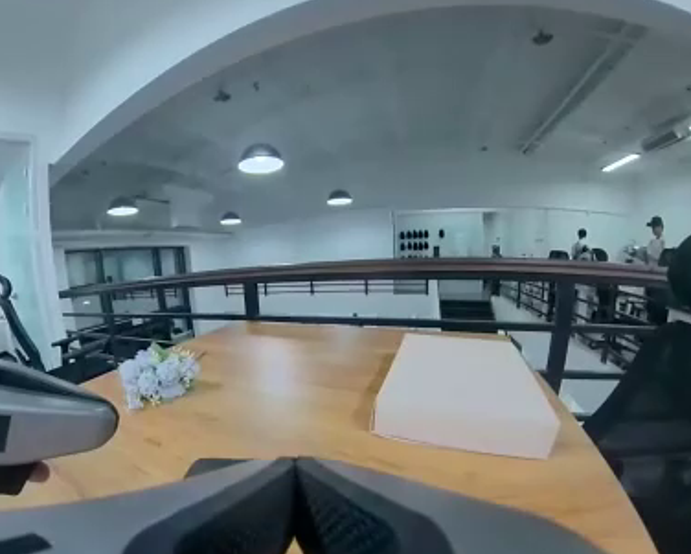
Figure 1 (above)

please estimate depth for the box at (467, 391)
Roughly 0.370 meters.
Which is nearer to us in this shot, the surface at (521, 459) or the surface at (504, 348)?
The surface at (521, 459).
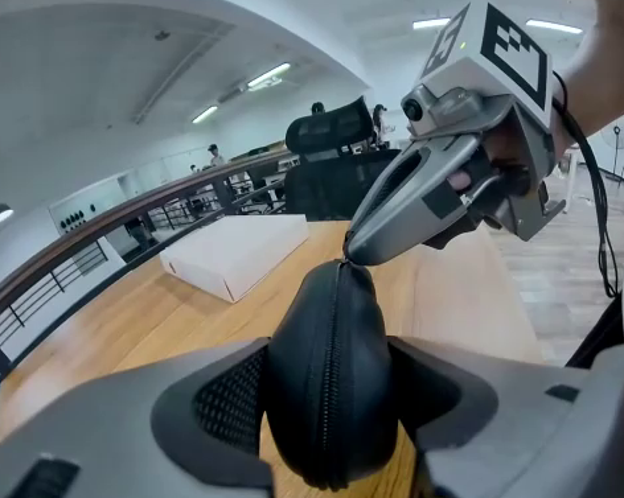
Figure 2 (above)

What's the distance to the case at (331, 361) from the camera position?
Maybe 0.081 meters.
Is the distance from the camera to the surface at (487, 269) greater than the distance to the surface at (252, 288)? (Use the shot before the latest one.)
No.
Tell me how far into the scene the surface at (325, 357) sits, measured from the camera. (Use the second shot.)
Close to 0.083 meters.
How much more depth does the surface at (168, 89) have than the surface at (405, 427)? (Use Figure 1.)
The surface at (168, 89) sits 0.984 meters further back.
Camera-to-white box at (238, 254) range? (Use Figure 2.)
I'd say 0.344 meters.
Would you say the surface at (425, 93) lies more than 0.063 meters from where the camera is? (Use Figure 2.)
Yes.
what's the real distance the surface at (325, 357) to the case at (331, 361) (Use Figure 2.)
Best guess: 0.003 meters.
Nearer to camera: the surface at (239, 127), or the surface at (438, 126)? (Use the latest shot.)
The surface at (438, 126), by the look of it.
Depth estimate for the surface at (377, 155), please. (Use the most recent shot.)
Somewhere near 0.614 meters.
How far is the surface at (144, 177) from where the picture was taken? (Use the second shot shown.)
About 4.175 meters.
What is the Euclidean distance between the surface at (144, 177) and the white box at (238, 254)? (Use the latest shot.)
About 5.959 meters, straight-line.
